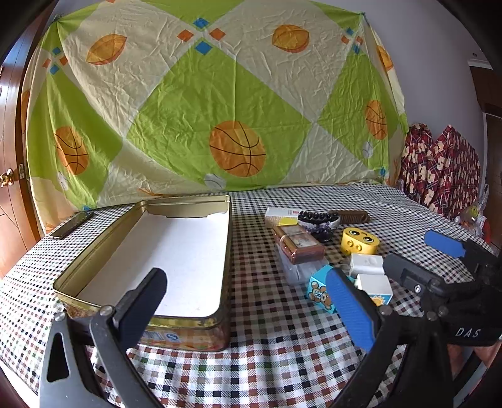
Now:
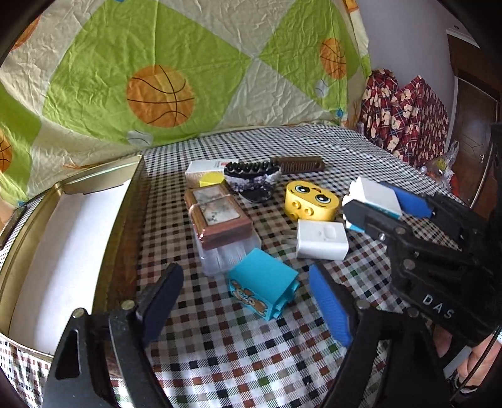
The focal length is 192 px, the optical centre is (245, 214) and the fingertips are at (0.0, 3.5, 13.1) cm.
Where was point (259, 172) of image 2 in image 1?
[325, 219]
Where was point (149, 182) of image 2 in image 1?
[231, 218]
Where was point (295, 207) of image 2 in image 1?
[349, 245]
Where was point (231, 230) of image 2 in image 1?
[311, 252]
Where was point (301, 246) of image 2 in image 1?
[354, 268]
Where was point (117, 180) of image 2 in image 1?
[201, 212]
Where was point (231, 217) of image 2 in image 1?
[311, 244]
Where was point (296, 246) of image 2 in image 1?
[349, 270]
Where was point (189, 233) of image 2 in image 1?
[272, 258]
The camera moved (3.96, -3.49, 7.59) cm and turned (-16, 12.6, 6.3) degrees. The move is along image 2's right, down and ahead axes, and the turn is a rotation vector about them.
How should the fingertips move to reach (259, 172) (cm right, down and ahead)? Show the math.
Same point in image 1: (325, 219)
Lens distortion: too large to triangulate
Depth: about 21.7 cm
Right of the camera: about 1.7 cm
Down from the camera: about -4.9 cm
Offset = (right, down, depth) - fingertips = (1.7, -4.9, 21.7) - (0.0, 3.5, 13.1) = (1.7, -8.4, 8.6) cm
If I closed now, would that point be between the fingertips? no
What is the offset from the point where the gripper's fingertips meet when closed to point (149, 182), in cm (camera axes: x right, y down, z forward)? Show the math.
Same point in image 1: (231, 218)
Lens distortion: too large to triangulate
Depth: about 26.9 cm
Right of the camera: about -15.0 cm
Down from the camera: about -5.0 cm
Offset = (right, down, depth) - fingertips = (-15.0, -5.0, 26.9) - (0.0, 3.5, 13.1) = (-15.0, -8.5, 13.8) cm
If I closed now, would that point be between the fingertips? no
